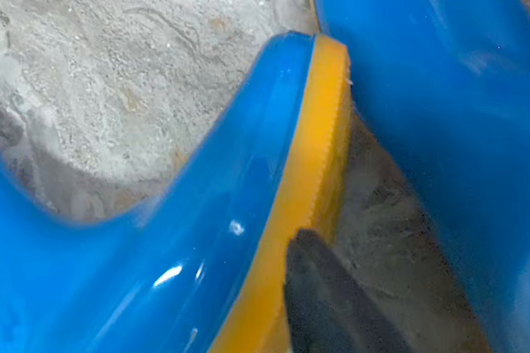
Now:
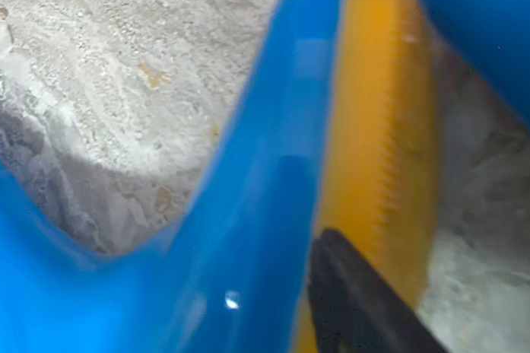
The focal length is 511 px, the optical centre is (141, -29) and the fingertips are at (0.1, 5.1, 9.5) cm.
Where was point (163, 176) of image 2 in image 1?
[126, 181]
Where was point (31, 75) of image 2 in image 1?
[21, 78]
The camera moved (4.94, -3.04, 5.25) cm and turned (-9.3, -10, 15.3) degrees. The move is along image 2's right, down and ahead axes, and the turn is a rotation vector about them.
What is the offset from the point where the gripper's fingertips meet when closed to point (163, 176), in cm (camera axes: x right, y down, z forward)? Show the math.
In image 1: (126, 181)
Lens distortion: small
Corrected for the turn = (126, 181) rotated by (9.3, 10, -15.3) degrees = (257, 78)
Parallax in y = 78 - 176 = -98 px
Pixels from centre = 78 - (-29) = 107 px
Depth = (focal length × move down - pixels from centre × move ahead) / parallax = (511 × (-3.04) - 107 × 5.25) / (-98) = (-1553.44 - 561.75) / (-98) = -2115.19 / (-98) = 21.6 cm
Right of the camera ≈ 0.9 cm
Down from the camera ≈ 8.0 cm
Offset = (right, down, depth) - fingertips = (0.9, 8.0, 21.6) - (0.1, 5.1, 9.5) = (0.8, 2.9, 12.1) cm
Between the fingers? no
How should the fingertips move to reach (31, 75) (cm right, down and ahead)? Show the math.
In image 1: (21, 78)
Lens distortion: small
Corrected for the turn = (21, 78) rotated by (9.3, 10, -15.3) degrees = (133, 8)
Parallax in x = 133 - 31 = 102 px
Pixels from centre = 133 - 141 = -8 px
Depth = (focal length × move right - pixels from centre × move ahead) / parallax = (511 × 4.94 - (-8) × 5.25) / 102 = (2524.34 - (-42)) / 102 = 2566.34 / 102 = 25.2 cm
Right of the camera ≈ -5.4 cm
Down from the camera ≈ 4.8 cm
Offset = (right, down, depth) - fingertips = (-5.4, 4.8, 25.2) - (0.1, 5.1, 9.5) = (-5.5, -0.3, 15.7) cm
Between the fingers? no
